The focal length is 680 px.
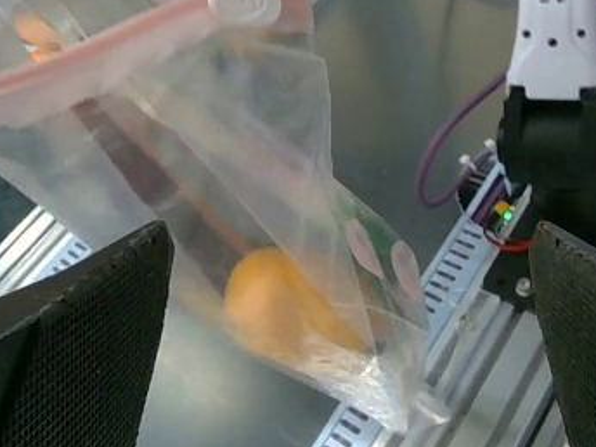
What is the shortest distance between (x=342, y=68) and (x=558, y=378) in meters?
0.67

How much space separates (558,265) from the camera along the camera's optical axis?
0.415 ft

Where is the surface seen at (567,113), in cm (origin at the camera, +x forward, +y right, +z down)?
(43.1, 17.8, -7.2)

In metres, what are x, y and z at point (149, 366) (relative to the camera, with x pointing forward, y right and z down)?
(0.136, -0.028, 0.027)

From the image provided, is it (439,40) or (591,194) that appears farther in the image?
(439,40)

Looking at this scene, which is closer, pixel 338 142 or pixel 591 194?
pixel 591 194

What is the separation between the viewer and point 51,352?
9.4cm

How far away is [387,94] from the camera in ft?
2.35

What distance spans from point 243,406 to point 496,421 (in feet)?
0.67

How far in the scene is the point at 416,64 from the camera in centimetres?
72.4

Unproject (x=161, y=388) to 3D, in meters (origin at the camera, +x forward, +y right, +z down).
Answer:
(0.615, -0.117, 0.142)

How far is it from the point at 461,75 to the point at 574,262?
23.94 inches

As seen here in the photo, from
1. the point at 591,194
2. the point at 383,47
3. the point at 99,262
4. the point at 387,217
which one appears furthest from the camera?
the point at 383,47

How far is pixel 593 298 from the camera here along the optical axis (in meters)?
0.11

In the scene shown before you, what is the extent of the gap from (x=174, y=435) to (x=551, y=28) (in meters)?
0.43

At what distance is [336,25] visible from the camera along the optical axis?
815mm

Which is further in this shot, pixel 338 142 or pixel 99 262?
pixel 338 142

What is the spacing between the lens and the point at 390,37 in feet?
2.52

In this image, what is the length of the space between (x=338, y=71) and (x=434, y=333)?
1.141 ft

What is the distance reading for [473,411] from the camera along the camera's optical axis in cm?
50.1

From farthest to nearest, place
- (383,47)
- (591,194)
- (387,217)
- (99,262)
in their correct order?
1. (383,47)
2. (387,217)
3. (591,194)
4. (99,262)

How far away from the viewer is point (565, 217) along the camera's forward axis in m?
0.52
